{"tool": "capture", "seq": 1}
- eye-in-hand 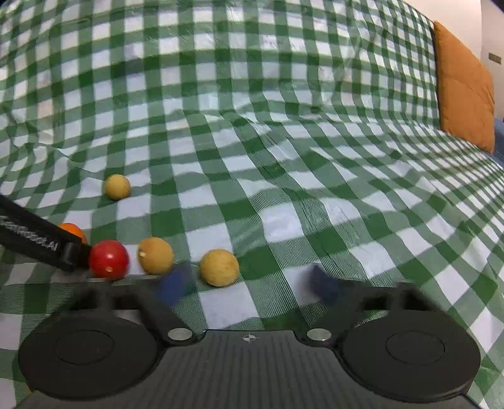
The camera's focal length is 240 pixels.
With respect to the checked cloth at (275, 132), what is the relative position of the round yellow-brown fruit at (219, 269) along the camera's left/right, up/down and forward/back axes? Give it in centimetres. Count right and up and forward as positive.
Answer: [-5.5, -14.8, -17.9]
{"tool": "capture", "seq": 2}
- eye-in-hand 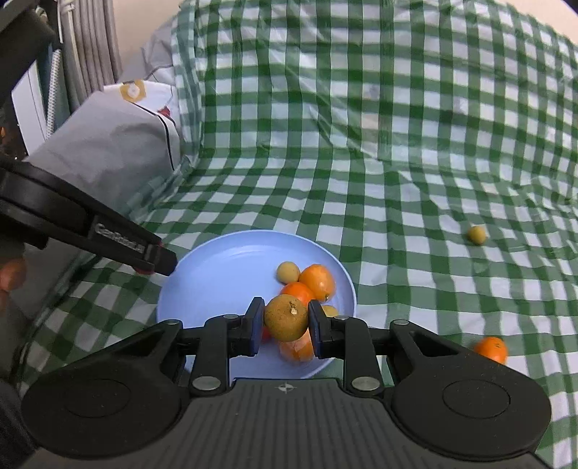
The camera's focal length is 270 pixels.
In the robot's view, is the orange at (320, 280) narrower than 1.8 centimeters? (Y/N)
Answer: N
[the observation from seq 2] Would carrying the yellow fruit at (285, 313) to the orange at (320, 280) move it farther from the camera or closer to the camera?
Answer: farther
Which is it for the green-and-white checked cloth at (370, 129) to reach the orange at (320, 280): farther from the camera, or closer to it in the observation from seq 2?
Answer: closer
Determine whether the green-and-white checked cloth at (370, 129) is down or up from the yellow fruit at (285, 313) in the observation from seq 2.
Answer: up
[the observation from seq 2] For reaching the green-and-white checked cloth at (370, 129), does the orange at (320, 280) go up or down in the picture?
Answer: up
